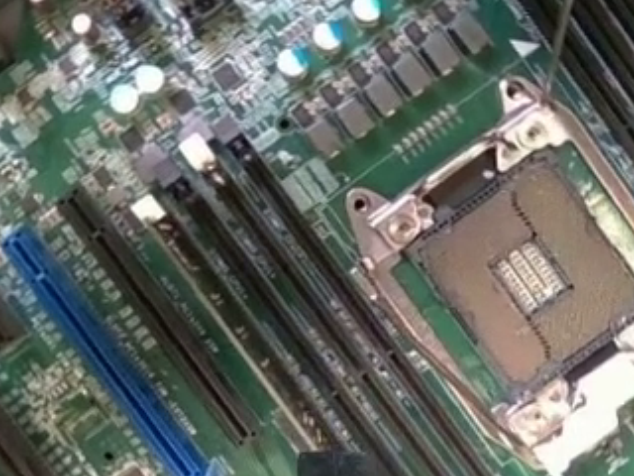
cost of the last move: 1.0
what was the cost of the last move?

1.0

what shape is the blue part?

long, thin and straight

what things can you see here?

there's a processor socket in a metal frame, several long dark slots, a blue slot, and lots of small electronic parts.

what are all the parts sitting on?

they're mounted on a green circuit board.

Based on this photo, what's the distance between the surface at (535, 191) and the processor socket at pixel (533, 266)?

approximately 2 centimeters

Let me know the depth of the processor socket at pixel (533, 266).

approximately 23 centimeters

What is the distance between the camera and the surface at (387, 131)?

approximately 23 centimeters

